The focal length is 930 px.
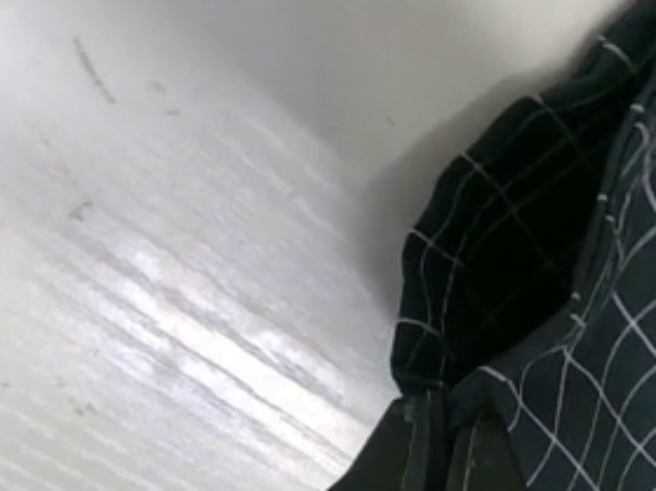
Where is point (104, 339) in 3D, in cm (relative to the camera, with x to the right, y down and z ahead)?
(-4.0, 1.7, 17.6)

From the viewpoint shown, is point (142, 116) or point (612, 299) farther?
point (612, 299)

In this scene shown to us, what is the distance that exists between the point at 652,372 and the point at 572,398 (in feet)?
0.069

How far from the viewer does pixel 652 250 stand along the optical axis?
0.587 ft

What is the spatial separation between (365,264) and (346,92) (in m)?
0.035

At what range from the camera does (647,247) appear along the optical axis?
0.178 metres

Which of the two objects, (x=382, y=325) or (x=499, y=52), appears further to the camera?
(x=382, y=325)

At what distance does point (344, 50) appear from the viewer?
156 mm

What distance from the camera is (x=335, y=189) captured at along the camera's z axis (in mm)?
169

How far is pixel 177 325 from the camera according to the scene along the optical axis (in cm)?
17.8

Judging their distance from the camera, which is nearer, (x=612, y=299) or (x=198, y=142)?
(x=198, y=142)

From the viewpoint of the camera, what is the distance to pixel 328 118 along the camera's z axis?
0.531ft

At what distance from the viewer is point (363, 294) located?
0.600 ft

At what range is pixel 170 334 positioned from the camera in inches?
7.03

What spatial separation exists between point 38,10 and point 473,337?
0.092 meters

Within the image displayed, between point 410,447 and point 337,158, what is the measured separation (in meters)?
0.062

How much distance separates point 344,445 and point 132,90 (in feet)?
0.298

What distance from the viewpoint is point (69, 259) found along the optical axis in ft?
0.546

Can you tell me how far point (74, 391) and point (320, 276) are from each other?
0.051 m

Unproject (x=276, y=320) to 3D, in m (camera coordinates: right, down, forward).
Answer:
(-0.010, 0.015, 0.182)

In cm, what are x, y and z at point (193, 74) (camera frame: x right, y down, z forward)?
(-2.0, -2.7, 15.4)
